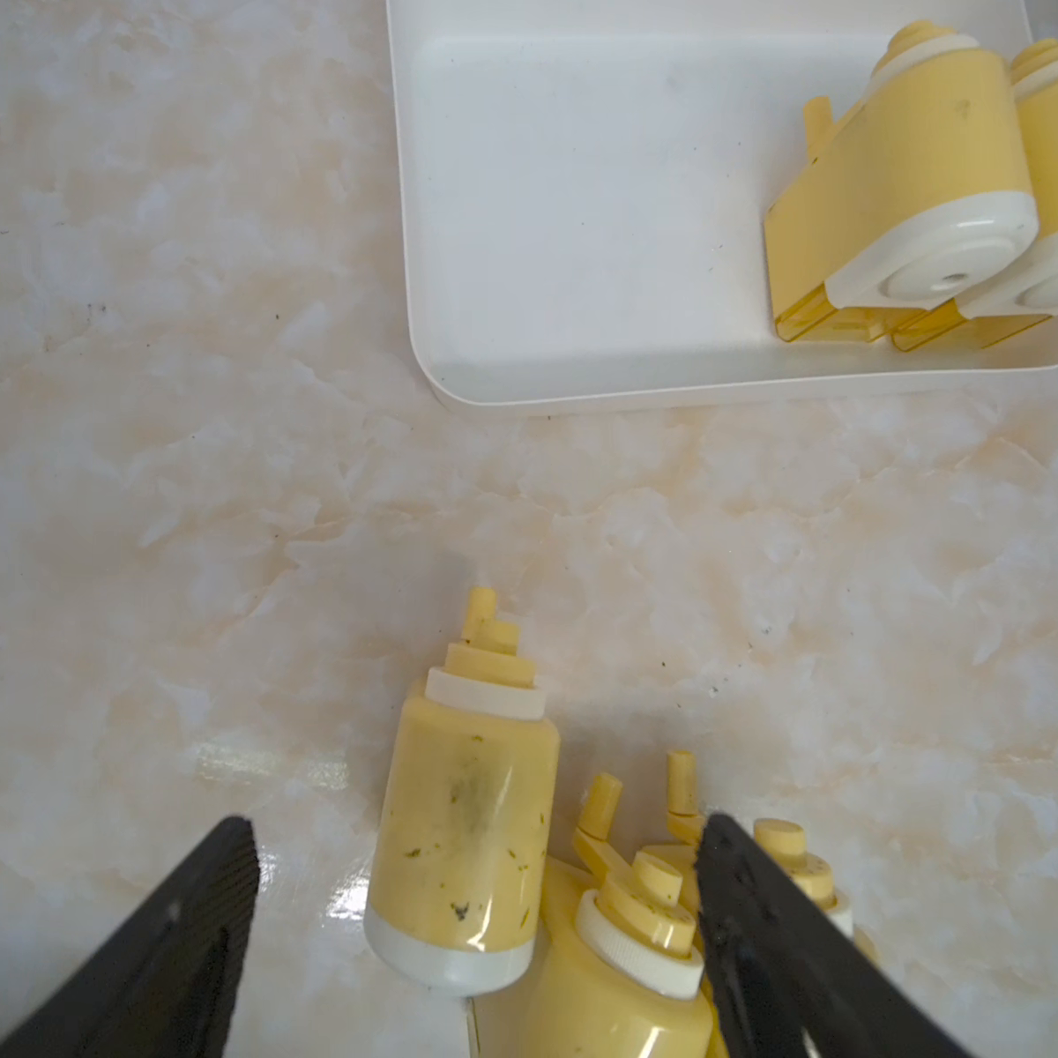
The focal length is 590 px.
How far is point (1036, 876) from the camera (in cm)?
24.1
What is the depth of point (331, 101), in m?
0.265
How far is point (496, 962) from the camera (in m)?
0.145
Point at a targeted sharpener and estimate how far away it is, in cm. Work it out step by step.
Position in the image: (458, 869)
Endpoints: (387, 780), (553, 802)
Apparent size = sqrt((553 - 387)**2 + (802 - 780)**2) = 167 px
Actual size ~ 4.4 cm
Distance = focal length * actual size / apparent size = 590 * 4.4 / 167 = 15.5 cm
